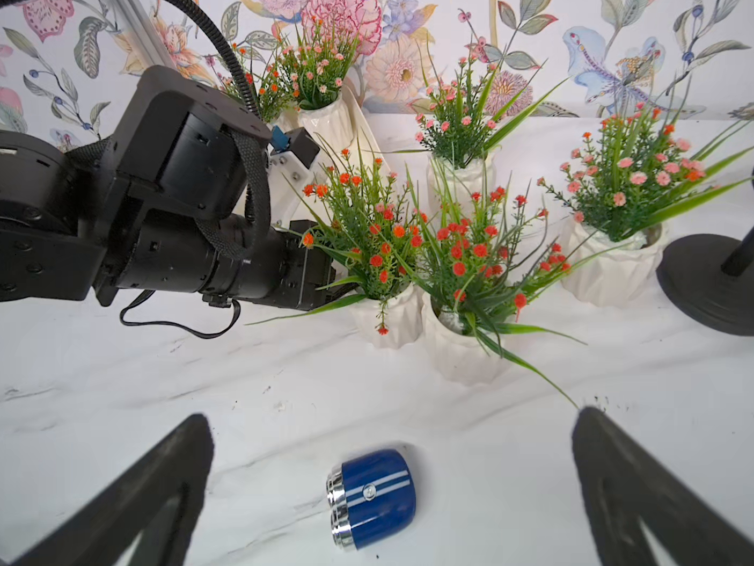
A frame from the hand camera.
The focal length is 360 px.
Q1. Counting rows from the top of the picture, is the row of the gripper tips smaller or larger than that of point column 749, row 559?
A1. The row number is smaller for the gripper tips.

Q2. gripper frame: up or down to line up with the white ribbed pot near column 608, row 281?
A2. You'd move down.

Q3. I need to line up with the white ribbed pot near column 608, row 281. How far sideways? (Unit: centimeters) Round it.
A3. Approximately 22 centimeters right.

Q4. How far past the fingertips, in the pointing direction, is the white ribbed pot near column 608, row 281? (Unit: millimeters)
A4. About 243 millimeters.

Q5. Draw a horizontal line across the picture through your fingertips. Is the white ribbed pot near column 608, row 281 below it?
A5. No.

